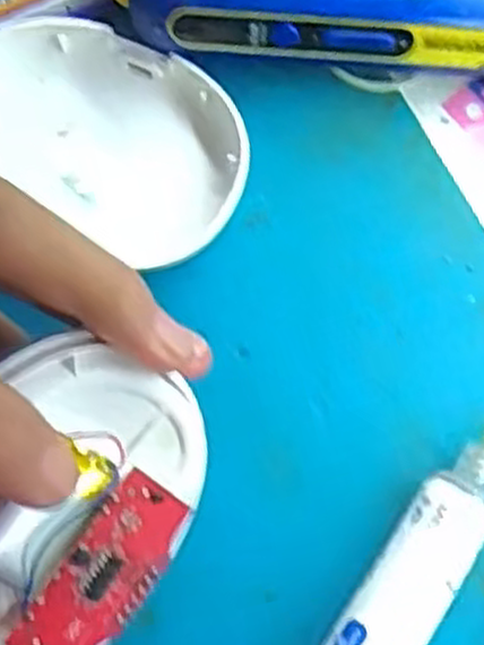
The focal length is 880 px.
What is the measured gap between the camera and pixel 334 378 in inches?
9.12

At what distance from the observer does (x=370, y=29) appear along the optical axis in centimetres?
22.5

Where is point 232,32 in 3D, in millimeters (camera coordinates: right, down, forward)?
(-3, -78, 230)

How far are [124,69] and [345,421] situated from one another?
0.384ft

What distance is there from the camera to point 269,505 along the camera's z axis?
0.224m

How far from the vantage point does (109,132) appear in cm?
26.2

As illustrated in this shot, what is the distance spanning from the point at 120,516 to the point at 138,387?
0.027 m

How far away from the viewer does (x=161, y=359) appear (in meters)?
0.189

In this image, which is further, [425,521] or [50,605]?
[425,521]

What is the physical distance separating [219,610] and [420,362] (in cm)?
8.0

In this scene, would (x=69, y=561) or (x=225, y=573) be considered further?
(x=225, y=573)

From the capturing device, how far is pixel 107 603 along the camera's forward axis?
0.631 ft

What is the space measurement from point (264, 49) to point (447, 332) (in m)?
0.090

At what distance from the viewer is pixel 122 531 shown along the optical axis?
19.1 cm

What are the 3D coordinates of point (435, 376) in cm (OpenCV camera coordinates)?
(5.1, 1.4, 23.1)

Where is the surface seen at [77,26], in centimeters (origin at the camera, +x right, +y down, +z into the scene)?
(-4.7, -8.4, 24.4)

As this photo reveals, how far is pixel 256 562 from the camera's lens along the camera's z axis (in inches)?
8.65

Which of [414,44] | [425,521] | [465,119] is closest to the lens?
[425,521]

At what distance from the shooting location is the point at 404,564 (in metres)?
0.203

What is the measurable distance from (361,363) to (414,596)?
2.36 inches

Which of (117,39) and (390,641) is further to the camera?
(117,39)

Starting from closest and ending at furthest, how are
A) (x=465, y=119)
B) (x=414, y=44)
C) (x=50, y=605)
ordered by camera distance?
(x=50, y=605) → (x=414, y=44) → (x=465, y=119)

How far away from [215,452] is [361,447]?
0.122 ft
